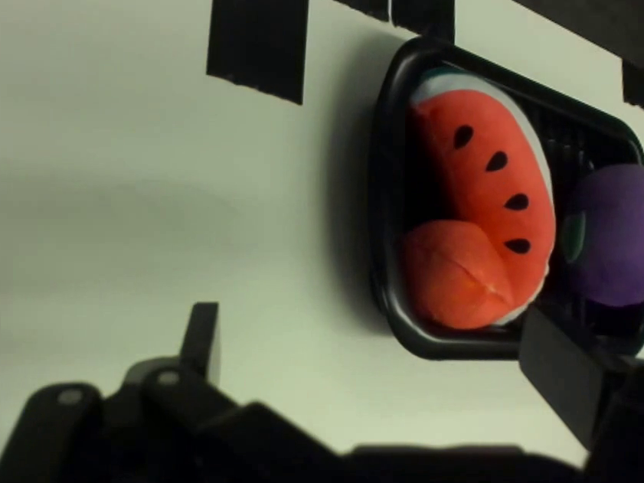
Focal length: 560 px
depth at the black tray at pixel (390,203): 25.2 cm
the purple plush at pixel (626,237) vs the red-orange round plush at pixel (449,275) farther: the purple plush
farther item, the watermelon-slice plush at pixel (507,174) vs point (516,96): point (516,96)
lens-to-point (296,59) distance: 26.0 cm
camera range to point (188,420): 9.7 cm
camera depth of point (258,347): 23.7 cm
